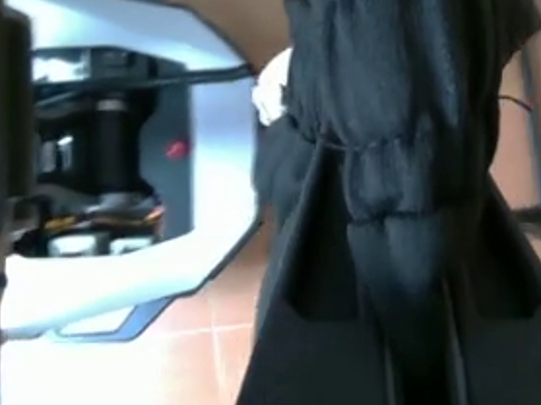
From the lens, point x=185, y=24 is about 38.9 inches away.
As the crow flies, point x=220, y=243 to point x=185, y=24 is 13.8 inches.
Seen from the camera, point x=227, y=200 lies at a depth of 39.6 inches.
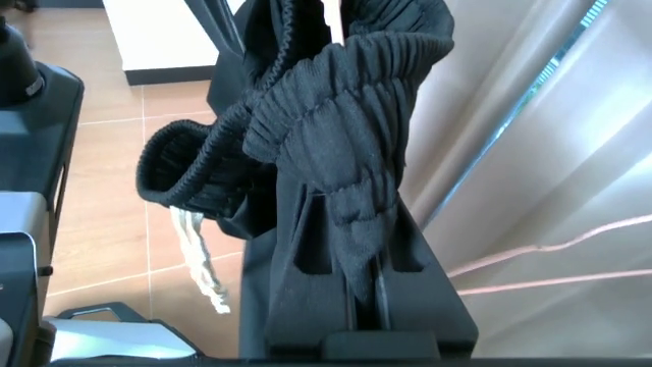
From the lens, point x=545, y=293 is about 24.9 inches away.
As the crow flies, point x=621, y=194 to point x=112, y=175 is 63.0 inches.
Seen from the camera, point x=621, y=194 lies at a depth of 18.1 inches.
